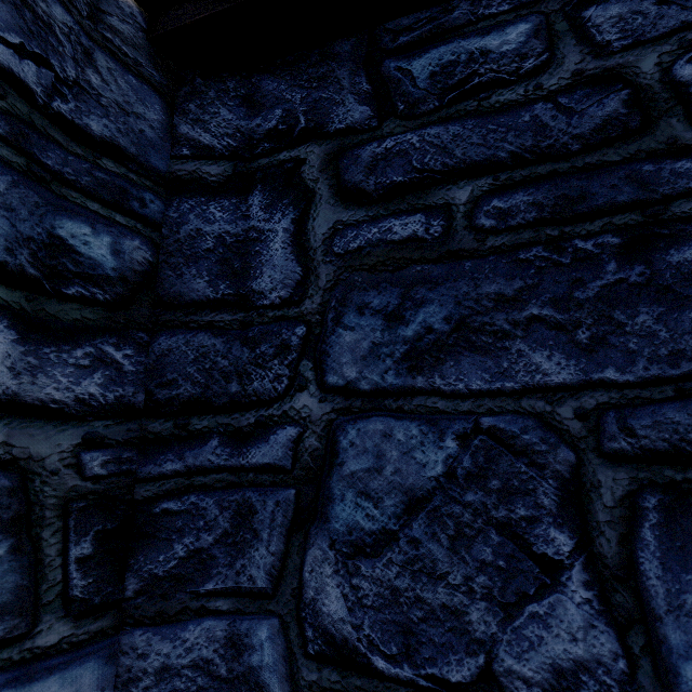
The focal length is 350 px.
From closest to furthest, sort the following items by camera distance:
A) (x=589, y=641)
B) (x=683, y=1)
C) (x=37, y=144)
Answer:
(x=589, y=641) < (x=37, y=144) < (x=683, y=1)

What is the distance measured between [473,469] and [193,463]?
84 cm

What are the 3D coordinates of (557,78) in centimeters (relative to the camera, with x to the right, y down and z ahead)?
(71, -90, 116)

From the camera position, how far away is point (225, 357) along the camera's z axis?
1197mm

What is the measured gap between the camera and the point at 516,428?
0.93m

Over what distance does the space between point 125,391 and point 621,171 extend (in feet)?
5.42

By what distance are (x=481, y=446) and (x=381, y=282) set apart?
0.58 metres

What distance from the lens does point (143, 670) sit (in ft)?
3.08

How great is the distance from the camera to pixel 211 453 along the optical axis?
43.6 inches

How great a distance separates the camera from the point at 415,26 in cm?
138

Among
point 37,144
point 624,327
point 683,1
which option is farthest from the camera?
point 683,1

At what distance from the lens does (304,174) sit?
1336mm

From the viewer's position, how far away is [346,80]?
4.59 ft

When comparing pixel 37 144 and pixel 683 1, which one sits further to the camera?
pixel 683 1

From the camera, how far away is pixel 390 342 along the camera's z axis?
1.08m

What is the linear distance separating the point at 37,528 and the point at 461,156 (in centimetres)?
164

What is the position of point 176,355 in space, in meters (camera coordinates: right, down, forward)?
(-0.58, 0.03, 1.18)

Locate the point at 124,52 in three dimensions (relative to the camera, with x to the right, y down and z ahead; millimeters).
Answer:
(-844, -1120, 1320)

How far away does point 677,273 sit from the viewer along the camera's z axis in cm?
93

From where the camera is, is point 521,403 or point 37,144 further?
point 37,144

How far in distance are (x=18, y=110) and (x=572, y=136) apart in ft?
5.38

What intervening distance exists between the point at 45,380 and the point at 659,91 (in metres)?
1.98

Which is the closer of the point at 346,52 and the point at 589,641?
the point at 589,641
